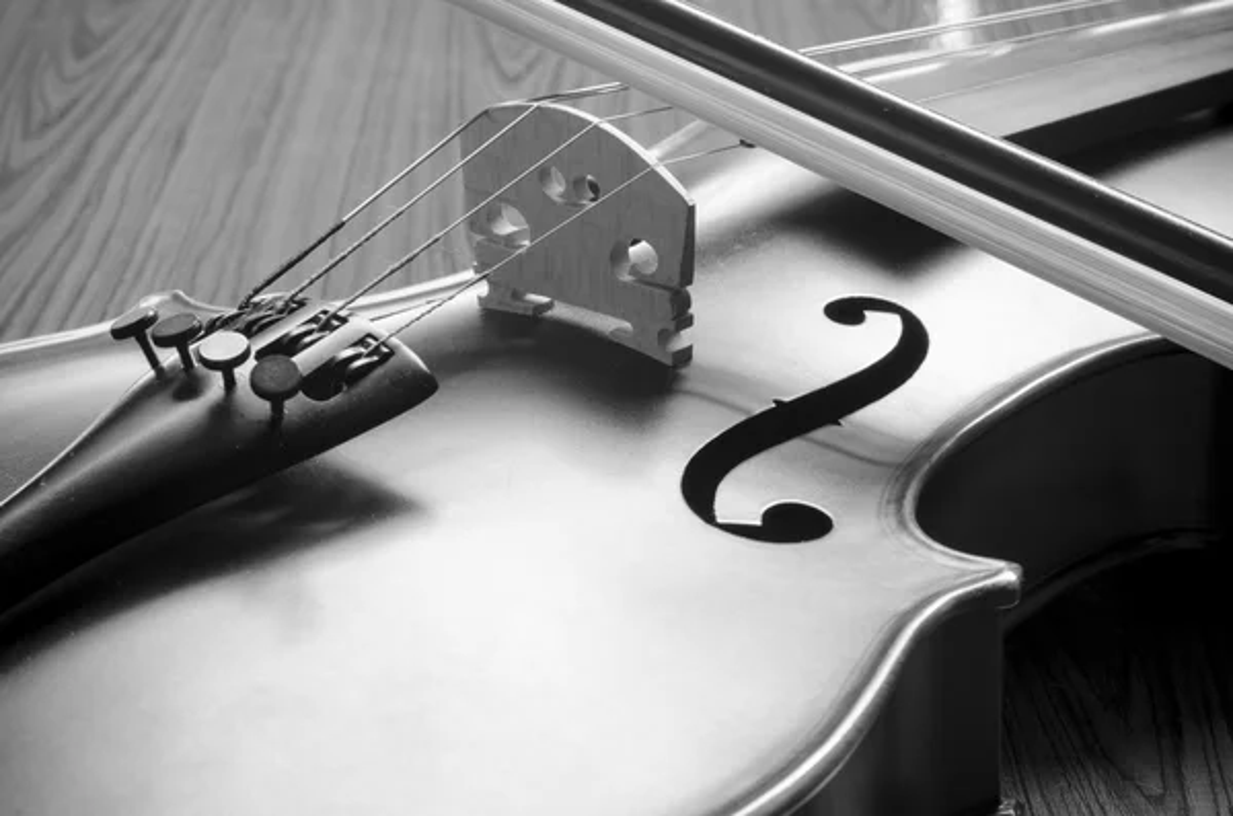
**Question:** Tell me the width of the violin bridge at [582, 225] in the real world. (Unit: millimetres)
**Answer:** 33 millimetres

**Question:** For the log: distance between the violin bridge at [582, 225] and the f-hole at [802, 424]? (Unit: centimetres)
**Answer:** 4.8 centimetres

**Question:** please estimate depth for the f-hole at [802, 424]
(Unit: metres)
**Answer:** 0.378 metres

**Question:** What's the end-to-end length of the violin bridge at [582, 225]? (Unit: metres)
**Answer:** 0.048 metres

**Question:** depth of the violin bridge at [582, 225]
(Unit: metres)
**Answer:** 0.394 metres

